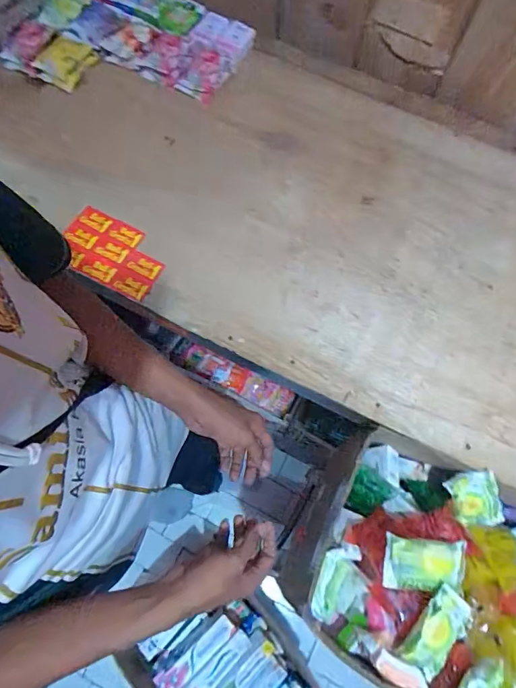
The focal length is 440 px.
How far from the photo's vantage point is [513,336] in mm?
706

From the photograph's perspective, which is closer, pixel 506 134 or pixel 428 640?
pixel 428 640

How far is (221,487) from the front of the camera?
131.2cm

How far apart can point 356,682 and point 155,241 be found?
125.9 centimetres

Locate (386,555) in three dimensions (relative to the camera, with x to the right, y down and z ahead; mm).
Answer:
(169, 279, 575)

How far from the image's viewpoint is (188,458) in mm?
1290

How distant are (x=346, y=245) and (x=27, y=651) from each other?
671mm

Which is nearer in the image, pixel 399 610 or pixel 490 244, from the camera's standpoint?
pixel 399 610

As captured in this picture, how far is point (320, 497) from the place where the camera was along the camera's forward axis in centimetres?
124.5

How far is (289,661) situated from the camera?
3.216 ft

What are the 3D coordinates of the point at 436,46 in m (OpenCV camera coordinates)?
(0.333, -0.556, 0.816)

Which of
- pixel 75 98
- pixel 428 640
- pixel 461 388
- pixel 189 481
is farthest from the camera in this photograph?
pixel 189 481

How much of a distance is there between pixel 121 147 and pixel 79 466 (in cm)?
62.4

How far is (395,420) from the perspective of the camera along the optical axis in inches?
25.30

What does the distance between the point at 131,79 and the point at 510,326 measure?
0.820m

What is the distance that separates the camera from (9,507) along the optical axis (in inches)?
11.91

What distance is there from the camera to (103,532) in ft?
1.537

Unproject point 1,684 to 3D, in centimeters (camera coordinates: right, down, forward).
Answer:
(-22.1, 29.4, 37.7)

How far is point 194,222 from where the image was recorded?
75.3cm

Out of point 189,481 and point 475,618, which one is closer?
point 475,618

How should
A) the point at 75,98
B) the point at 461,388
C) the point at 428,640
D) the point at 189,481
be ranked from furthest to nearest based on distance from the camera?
the point at 189,481 → the point at 75,98 → the point at 461,388 → the point at 428,640

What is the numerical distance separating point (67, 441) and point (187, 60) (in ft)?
2.487

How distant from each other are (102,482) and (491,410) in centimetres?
55.0
